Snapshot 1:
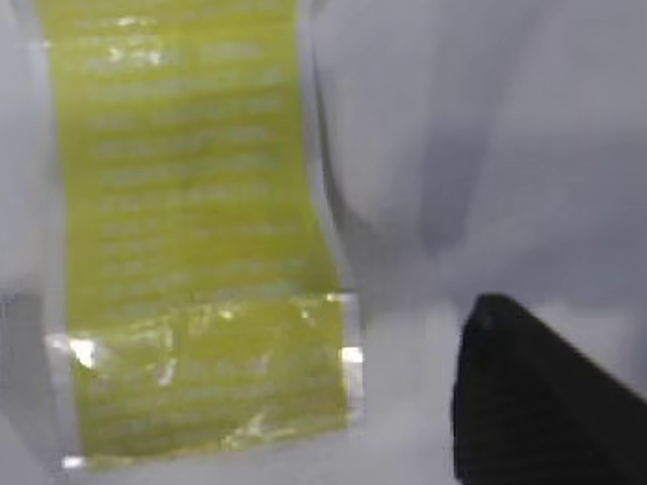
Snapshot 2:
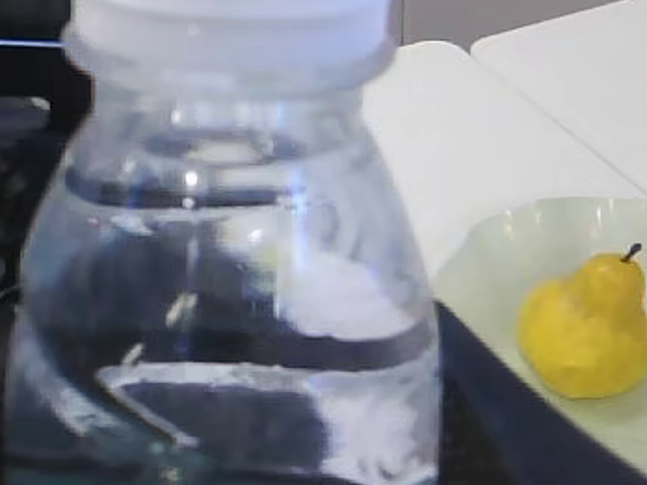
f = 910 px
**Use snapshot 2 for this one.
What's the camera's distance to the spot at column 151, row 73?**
~10 cm.

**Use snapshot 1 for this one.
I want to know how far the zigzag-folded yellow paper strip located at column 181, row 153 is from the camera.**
~12 cm.

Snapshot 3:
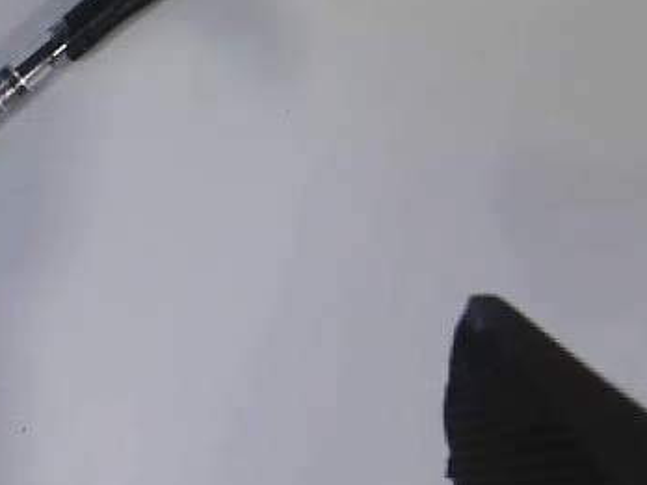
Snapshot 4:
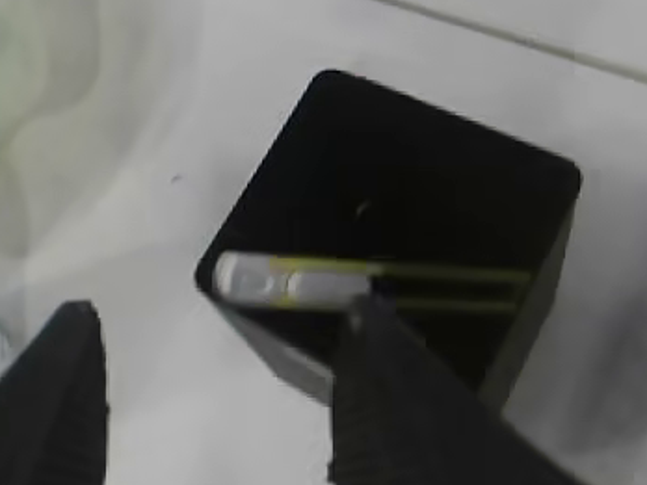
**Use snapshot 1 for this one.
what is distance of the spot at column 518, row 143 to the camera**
~14 cm.

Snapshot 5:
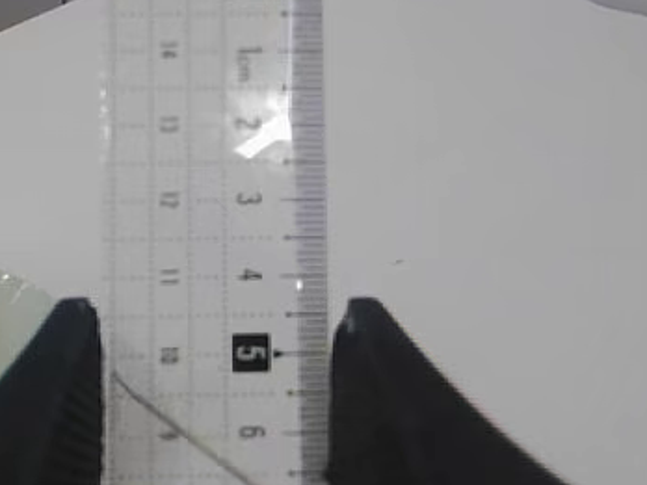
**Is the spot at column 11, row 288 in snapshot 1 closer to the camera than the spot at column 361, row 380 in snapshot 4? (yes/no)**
No.

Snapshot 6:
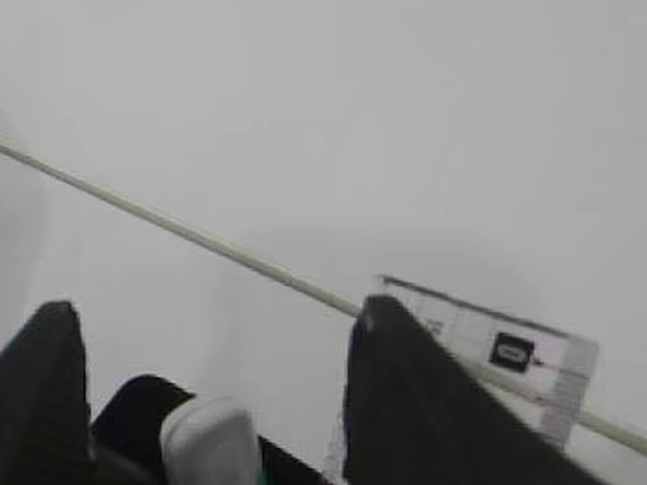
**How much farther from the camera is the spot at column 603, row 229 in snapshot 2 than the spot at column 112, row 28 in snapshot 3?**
36 cm.

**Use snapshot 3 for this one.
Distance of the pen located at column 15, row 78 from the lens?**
~29 cm.

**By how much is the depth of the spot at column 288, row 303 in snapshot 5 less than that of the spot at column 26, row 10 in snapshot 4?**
27 cm.

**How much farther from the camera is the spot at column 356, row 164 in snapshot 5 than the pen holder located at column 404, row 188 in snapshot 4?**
41 cm.

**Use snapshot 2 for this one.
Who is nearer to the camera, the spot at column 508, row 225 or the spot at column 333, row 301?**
The spot at column 333, row 301.

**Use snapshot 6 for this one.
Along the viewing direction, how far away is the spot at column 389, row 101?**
~35 cm.

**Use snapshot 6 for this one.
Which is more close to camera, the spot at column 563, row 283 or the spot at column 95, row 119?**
The spot at column 563, row 283.

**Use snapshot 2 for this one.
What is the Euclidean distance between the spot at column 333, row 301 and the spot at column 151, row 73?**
~3 cm.

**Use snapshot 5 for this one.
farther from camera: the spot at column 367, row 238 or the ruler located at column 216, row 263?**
The spot at column 367, row 238.

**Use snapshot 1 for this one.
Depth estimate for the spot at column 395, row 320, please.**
~14 cm.

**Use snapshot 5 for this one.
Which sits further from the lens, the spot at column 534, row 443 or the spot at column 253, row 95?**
The spot at column 534, row 443.

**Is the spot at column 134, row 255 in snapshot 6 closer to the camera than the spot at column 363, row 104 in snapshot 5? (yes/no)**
Yes.

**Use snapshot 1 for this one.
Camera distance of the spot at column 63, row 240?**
~12 cm.

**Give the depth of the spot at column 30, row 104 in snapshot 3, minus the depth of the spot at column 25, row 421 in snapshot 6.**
21 cm.

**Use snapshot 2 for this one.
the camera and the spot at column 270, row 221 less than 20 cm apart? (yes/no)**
Yes.

